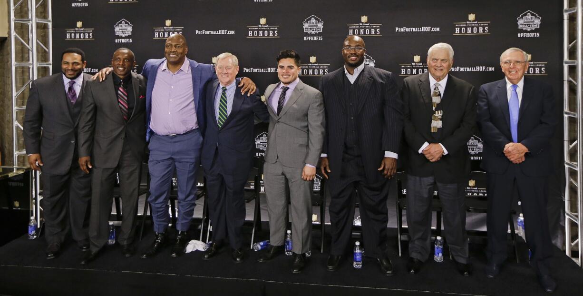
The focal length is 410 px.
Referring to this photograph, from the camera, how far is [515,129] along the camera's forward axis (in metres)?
2.96

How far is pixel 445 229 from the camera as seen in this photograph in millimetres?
3105

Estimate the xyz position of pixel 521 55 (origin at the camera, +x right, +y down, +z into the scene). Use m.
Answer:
(1.63, -0.65, 2.90)

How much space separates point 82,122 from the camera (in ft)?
10.7

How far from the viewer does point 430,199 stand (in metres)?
3.07

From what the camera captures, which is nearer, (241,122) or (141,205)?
(241,122)

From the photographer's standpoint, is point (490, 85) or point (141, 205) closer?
point (490, 85)

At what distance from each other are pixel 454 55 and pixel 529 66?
0.68 m

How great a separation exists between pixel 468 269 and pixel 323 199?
1.28 m

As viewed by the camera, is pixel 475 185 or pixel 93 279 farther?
pixel 475 185

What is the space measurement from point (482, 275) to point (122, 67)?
3.15 meters

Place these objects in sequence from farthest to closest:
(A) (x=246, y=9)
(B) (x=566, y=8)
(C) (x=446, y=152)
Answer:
(A) (x=246, y=9) → (B) (x=566, y=8) → (C) (x=446, y=152)

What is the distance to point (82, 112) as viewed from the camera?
327 centimetres

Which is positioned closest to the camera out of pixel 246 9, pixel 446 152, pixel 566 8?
pixel 446 152

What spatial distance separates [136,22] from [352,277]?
11.3 feet

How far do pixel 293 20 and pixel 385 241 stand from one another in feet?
7.76

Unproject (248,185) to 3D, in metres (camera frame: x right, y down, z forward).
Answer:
(-0.48, 0.42, 4.55)

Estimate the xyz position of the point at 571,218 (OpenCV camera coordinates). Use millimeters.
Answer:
(2479, 624, 3627)

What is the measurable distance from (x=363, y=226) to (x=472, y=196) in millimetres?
1203

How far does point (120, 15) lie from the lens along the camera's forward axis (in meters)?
4.44

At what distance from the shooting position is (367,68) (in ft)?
9.86

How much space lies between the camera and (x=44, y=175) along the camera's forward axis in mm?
3404

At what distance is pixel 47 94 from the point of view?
3.31 meters
